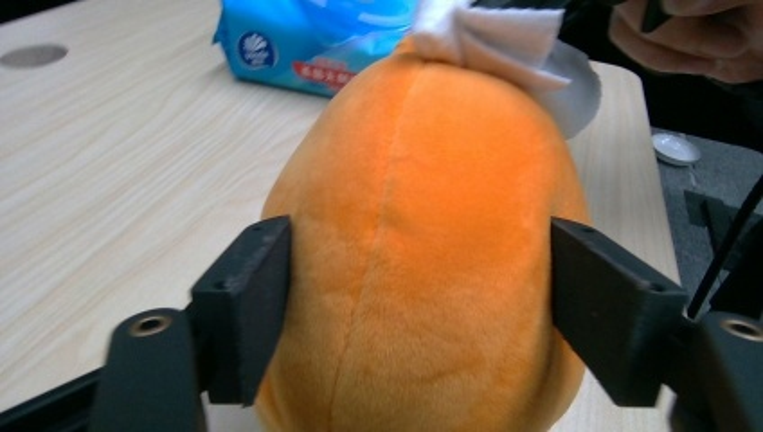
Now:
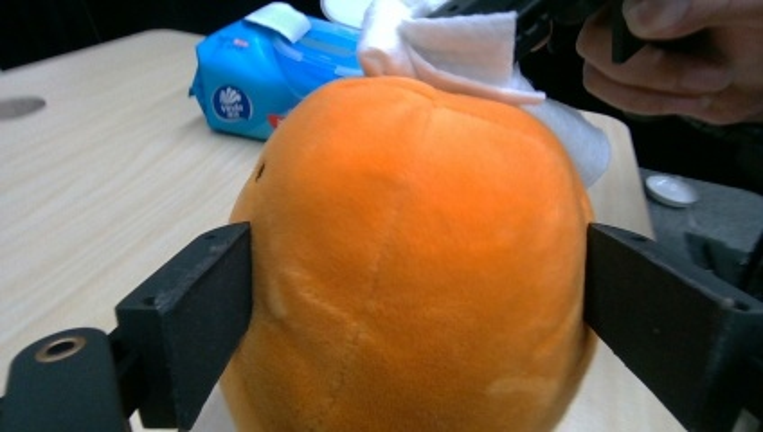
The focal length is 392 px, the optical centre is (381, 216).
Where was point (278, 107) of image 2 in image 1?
[303, 54]
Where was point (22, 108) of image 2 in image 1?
[43, 56]
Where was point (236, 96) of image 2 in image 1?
[262, 42]
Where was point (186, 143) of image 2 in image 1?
[213, 89]
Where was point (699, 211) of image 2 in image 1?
[700, 170]
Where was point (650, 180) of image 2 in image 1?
[654, 139]
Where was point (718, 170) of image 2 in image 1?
[723, 128]
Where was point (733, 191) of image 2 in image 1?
[736, 150]
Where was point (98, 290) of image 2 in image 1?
[151, 224]
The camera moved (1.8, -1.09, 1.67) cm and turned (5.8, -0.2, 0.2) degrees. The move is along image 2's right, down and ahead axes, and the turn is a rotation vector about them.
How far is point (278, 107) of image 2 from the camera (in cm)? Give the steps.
Match in image 1: (303, 54)
Lens distortion: small
With the camera's turn undone = (303, 54) rotated by (-5.8, 0.2, -0.2) degrees = (307, 99)
Shift in x = 307 - 278 = 29 px
Pixels from centre = 307 - 381 = -74 px
Depth = (focal length * move right - pixels from centre * move ahead) / shift = (392 * 1.8 - (-74) * 1.67) / 29 = (705.6 - (-123.58)) / 29 = 829.18 / 29 = 28.6 cm
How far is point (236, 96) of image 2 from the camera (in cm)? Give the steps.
Match in image 1: (262, 42)
Lens distortion: small
With the camera's turn undone = (262, 42) rotated by (-5.8, 0.2, -0.2) degrees = (267, 88)
Shift in x = 267 - 236 = 31 px
Pixels from centre = 267 - 381 = -114 px
Depth = (focal length * move right - pixels from centre * move ahead) / shift = (392 * 1.8 - (-114) * 1.67) / 31 = (705.6 - (-190.38)) / 31 = 895.98 / 31 = 28.9 cm
